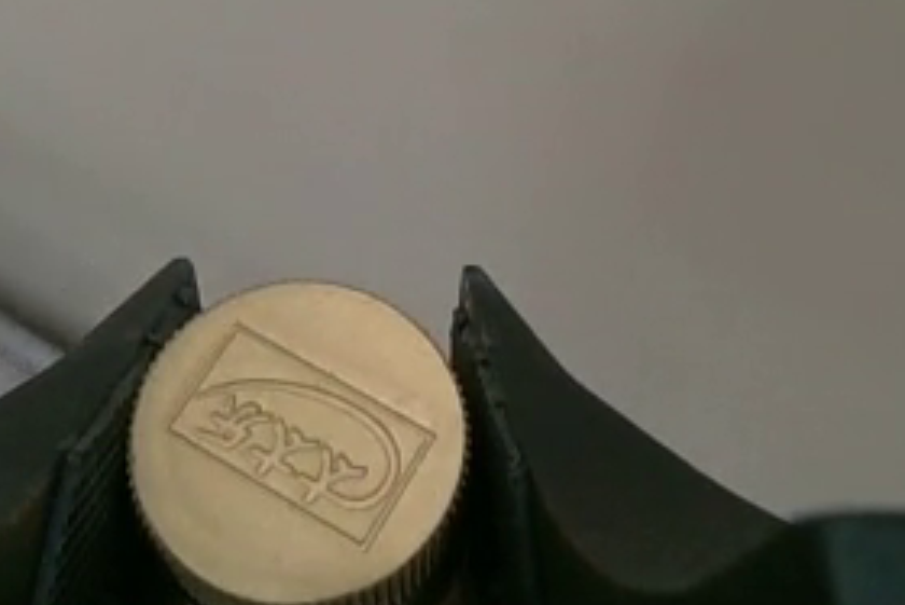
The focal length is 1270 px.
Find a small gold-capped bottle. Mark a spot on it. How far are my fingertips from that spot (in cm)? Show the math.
Where the fingertips would meet: pixel (325, 296), depth ≈ 14.9 cm
Small gold-capped bottle: pixel (295, 457), depth ≈ 10.2 cm
Ahead = object depth − fingertip depth = 10.2 − 14.9 = -4.7 cm
Right of the fingertips ≈ 0.0 cm
Down from the fingertips ≈ 0.8 cm
Straight-line distance = √(ahead² + right² + down²) = √((-4.7)² + 0.0² + 0.8²) = 4.8 cm
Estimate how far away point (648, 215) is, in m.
0.34
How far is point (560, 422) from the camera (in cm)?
9.7
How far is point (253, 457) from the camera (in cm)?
10.2
